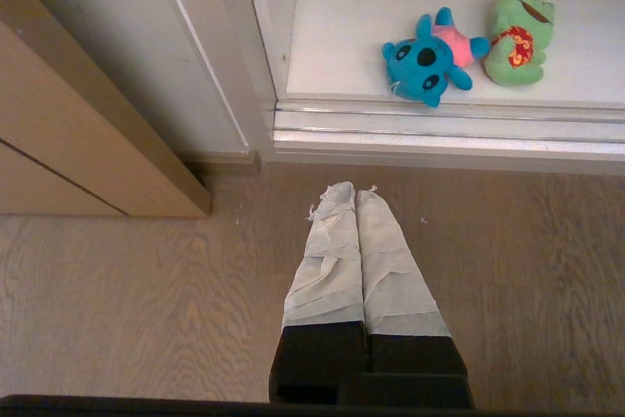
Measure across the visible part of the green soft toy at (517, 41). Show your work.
Real size ≈ 10.8 cm
Endpoints: (491, 36), (546, 47)
Size in the image = √((546 − 491)² + (47 − 36)²) = 56 px
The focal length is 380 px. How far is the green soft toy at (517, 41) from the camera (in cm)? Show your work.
Depth = focal length × real size / size in the image = 380 × 10.8 / 56 = 73.3 cm
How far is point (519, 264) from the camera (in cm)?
69.7
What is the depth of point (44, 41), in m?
0.310
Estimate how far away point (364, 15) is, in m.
0.797
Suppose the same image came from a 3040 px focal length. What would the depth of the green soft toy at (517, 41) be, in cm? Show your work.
Depth = focal length × real size / size in the image = 3040 × 10.8 / 56 = 586.3 cm
